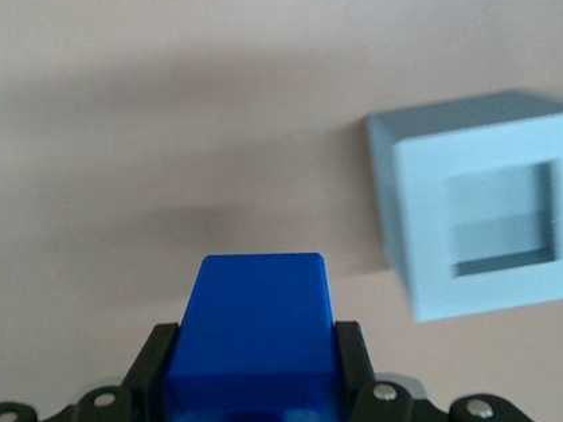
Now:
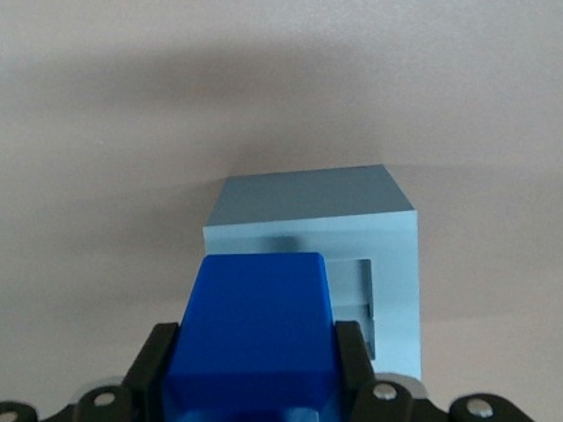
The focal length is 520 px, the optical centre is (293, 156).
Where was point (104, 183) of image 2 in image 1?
[248, 131]
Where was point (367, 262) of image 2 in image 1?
[546, 166]
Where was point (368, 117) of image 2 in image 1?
[502, 44]
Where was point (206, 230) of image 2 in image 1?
[397, 147]
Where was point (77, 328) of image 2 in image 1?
hidden
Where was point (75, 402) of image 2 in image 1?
on the gripper
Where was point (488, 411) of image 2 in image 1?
on the gripper
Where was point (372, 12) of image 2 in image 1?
out of view
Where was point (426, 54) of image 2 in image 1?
out of view
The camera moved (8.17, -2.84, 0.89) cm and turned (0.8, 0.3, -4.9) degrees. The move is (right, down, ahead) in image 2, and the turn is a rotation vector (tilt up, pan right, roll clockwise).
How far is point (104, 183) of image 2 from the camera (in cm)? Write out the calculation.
Same point in image 1: (248, 131)
Lens distortion: small
With the camera's turn undone = (248, 131) rotated by (-0.8, -0.3, 4.9) degrees = (247, 134)
Parallax in x = 247 - 104 = 143 px
Pixels from centre = 247 - 293 = -46 px
Depth = (focal length × move right - pixels from centre × move ahead) / parallax = (520 × 8.17 - (-46) × 0.89) / 143 = (4248.4 - (-40.94)) / 143 = 4289.34 / 143 = 30.0 cm
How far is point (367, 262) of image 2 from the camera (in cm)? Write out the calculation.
Same point in image 1: (546, 166)
Lens distortion: small
With the camera's turn undone = (546, 166) rotated by (-0.8, -0.3, 4.9) degrees = (541, 195)
Parallax in x = 541 - 367 = 174 px
Pixels from centre = 541 - 293 = 248 px
Depth = (focal length × move right - pixels from centre × move ahead) / parallax = (520 × 8.17 - 248 × 0.89) / 174 = (4248.4 - 220.72) / 174 = 4027.68 / 174 = 23.1 cm
